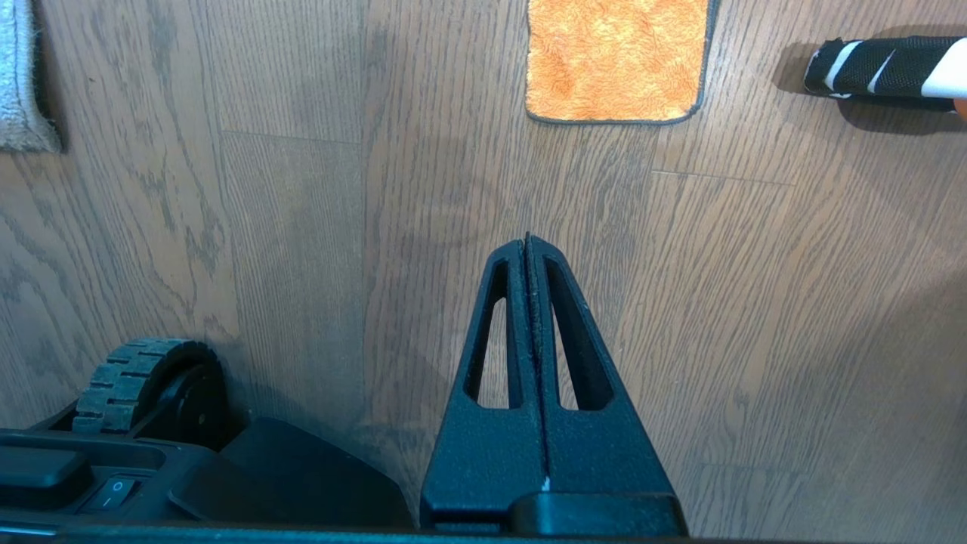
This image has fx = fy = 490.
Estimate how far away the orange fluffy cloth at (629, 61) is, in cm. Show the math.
Actual size: about 13.8 cm
Edges: (529, 61), (705, 61)
Size in pixels = 705 - 529 = 176 px
Distance = focal length * actual size / size in pixels = 490 * 13.8 / 176 = 38.4 cm
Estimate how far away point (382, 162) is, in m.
0.428
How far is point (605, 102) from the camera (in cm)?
39.2
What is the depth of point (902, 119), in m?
0.394
